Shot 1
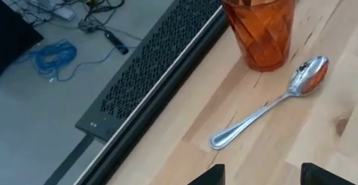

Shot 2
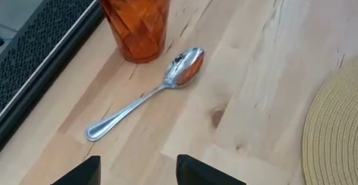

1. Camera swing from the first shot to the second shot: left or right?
Right
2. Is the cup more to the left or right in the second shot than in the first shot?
Left
